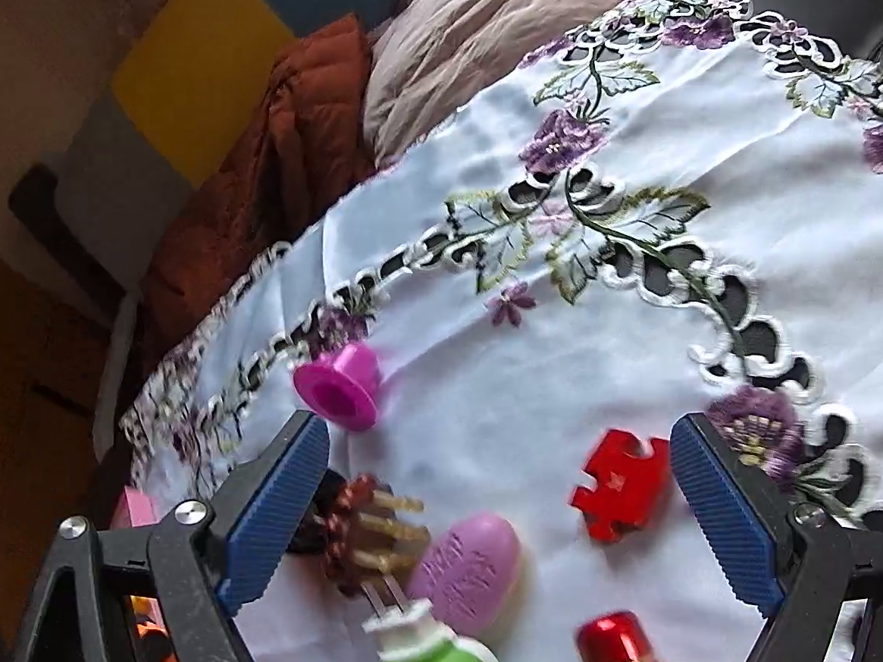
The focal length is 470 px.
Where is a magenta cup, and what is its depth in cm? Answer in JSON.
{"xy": [342, 388], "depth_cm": 24.9}
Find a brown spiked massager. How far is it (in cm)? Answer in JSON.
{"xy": [364, 532], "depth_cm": 17.8}
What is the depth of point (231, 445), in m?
0.322
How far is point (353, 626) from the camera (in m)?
0.194
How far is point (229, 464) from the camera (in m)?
0.310
